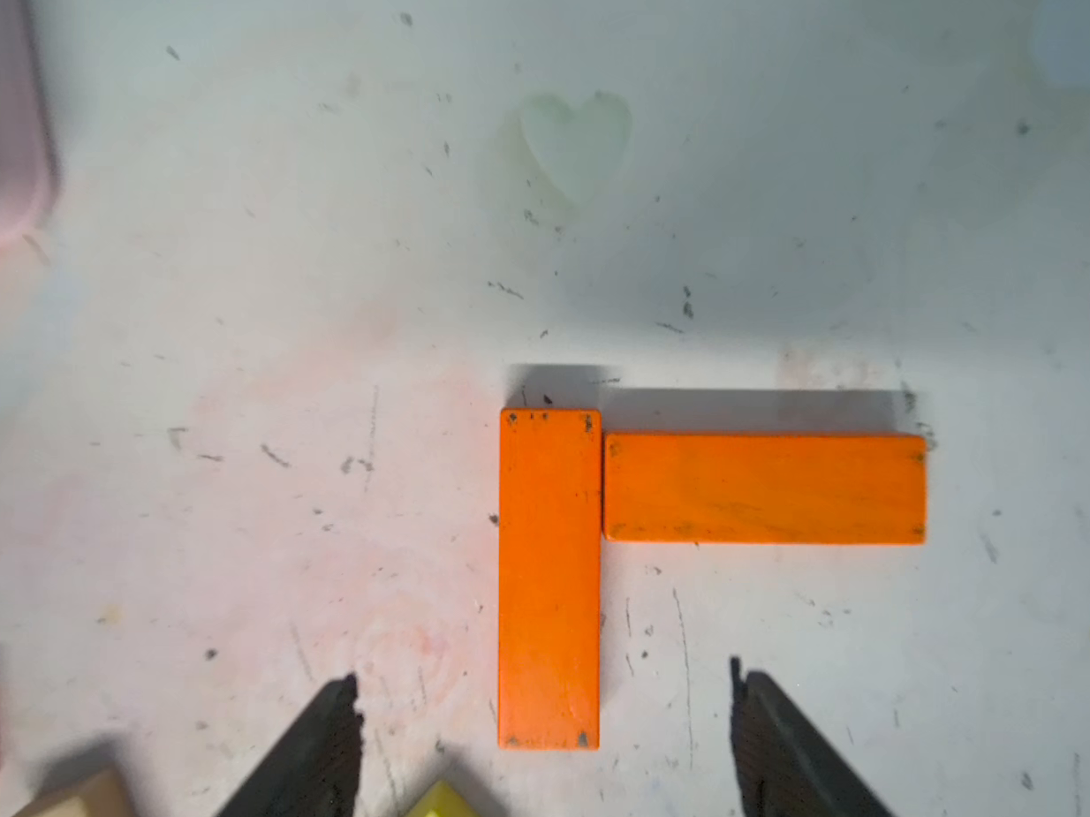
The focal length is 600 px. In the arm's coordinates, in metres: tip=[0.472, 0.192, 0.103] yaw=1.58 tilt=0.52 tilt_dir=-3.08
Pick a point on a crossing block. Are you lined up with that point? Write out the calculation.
Crossing block: pixel (764, 487)
Spot straight below the gripper: (542, 572)
Error right in the image ≈ 0.062 m
Error up in the image ≈ 0.022 m
Image right, in the arm's axes = (cos(yaw), sin(yaw)) = (cos(1.58), sin(1.58)) = (-0.009, 1.000)
Image up, in the arm's axes = (-sin(yaw), cos(yaw)) = (-1.000, -0.009)
Move = error right × image right + error up × image up = 0.062 × (-0.009, 1.000) + 0.022 × (-1.000, -0.009) = (-0.023, 0.062) m
Target = tip + move = (0.472, 0.192) + (-0.023, 0.062) = (0.449, 0.254) m
Length of the move = √((-0.023)² + 0.062²) = 0.066 m
Lined up (within 0.02 m)? 0.066 ≥ 0.02, so no
